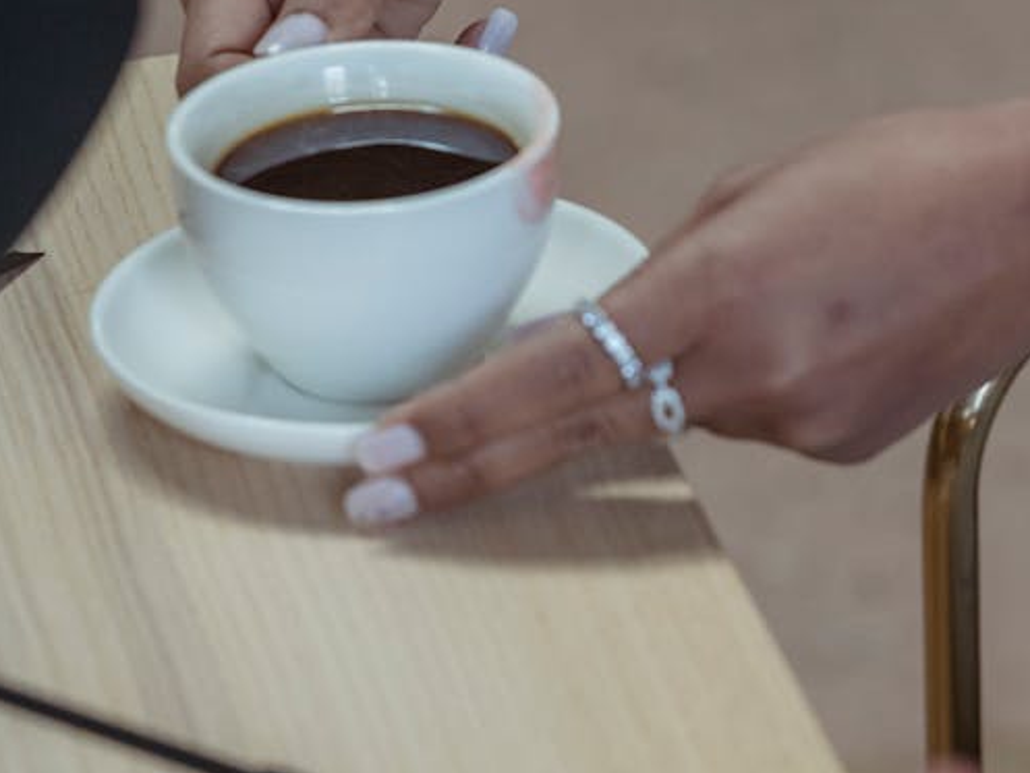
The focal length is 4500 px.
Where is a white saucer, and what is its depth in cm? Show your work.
Position in the image: (243, 388)
Opposite edges: (115, 374), (641, 260)
Size in pixels = sqrt((641 - 115)^2 + (374 - 260)^2) = 538 px
Physical size: about 13.9 cm
Distance from the camera = focal length * physical size / size in pixels = 4500 * 13.9 / 538 = 116.3 cm
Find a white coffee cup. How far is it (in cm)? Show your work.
Position in the image: (376, 253)
Opposite edges: (189, 241), (556, 193)
Size in pixels = sqrt((556 - 189)^2 + (241 - 193)^2) = 370 px
Physical size: about 9.1 cm
Distance from the camera = focal length * physical size / size in pixels = 4500 * 9.1 / 370 = 110.7 cm
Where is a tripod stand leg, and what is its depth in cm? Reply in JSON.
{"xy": [144, 742], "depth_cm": 102.0}
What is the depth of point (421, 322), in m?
1.109
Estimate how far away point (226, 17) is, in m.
1.223
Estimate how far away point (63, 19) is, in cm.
97.2
